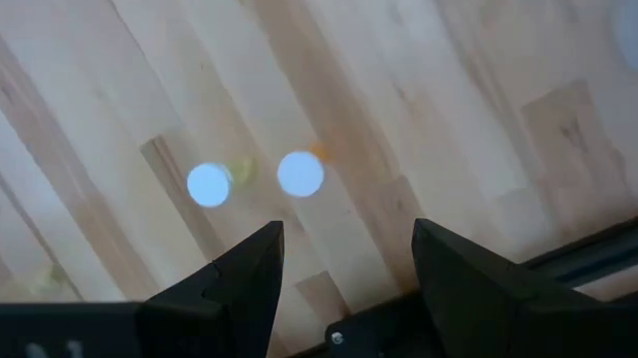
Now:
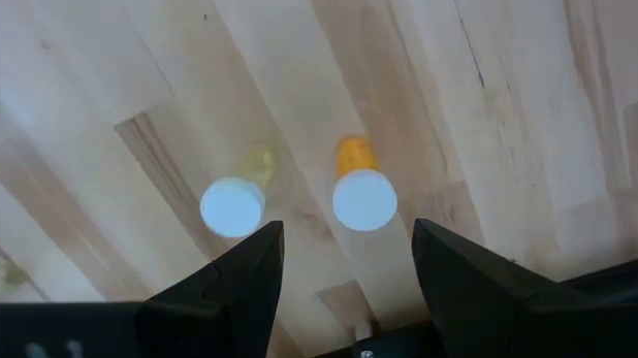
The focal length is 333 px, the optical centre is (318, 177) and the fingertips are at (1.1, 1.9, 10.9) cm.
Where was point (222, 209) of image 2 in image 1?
[208, 199]
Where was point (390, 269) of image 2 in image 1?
[354, 258]
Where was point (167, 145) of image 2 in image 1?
[176, 160]
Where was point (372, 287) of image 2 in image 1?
[340, 276]
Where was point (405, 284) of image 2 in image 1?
[367, 270]
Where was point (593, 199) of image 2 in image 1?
[517, 187]
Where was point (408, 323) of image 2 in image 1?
[372, 305]
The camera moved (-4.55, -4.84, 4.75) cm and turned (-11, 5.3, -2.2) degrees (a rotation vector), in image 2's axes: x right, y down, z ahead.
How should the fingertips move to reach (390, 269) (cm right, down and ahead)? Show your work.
In image 1: (354, 258)
Lens distortion: small
With the camera's turn undone = (354, 258) rotated by (11, -5.3, 2.2) degrees = (321, 193)
Parallax in y = 193 - 269 = -76 px
Pixels from centre = 193 - 177 = 16 px
Depth = (focal length * move down - pixels from centre * move ahead) / parallax = (333 * (-4.84) - 16 * 4.75) / (-76) = (-1611.72 - 76) / (-76) = -1687.72 / (-76) = 22.2 cm
Right of the camera = (x - centre x) * depth / focal length = (390 - 318) * 22.2 / 333 = 4.8 cm
Down from the camera = (y - centre y) * depth / focal length = (269 - 177) * 22.2 / 333 = 6.1 cm
Offset = (right, down, depth) - fingertips = (4.8, 6.1, 22.2) - (1.1, 1.9, 10.9) = (3.7, 4.2, 11.3) cm
Would the fingertips close on that exact spot? no
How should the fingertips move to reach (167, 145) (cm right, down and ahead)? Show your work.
In image 1: (176, 160)
Lens distortion: small
With the camera's turn undone = (176, 160) rotated by (11, -5.3, 2.2) degrees = (135, 85)
Parallax in y = 85 - 145 = -60 px
Pixels from centre = 85 - 177 = -92 px
Depth = (focal length * move down - pixels from centre * move ahead) / parallax = (333 * (-4.84) - (-92) * 4.75) / (-60) = (-1611.72 - (-437)) / (-60) = -1174.72 / (-60) = 19.6 cm
Right of the camera = (x - centre x) * depth / focal length = (167 - 318) * 19.6 / 333 = -8.9 cm
Down from the camera = (y - centre y) * depth / focal length = (145 - 177) * 19.6 / 333 = -1.9 cm
Offset = (right, down, depth) - fingertips = (-8.9, -1.9, 19.6) - (1.1, 1.9, 10.9) = (-10.0, -3.8, 8.7) cm
Would the fingertips close on that exact spot? no
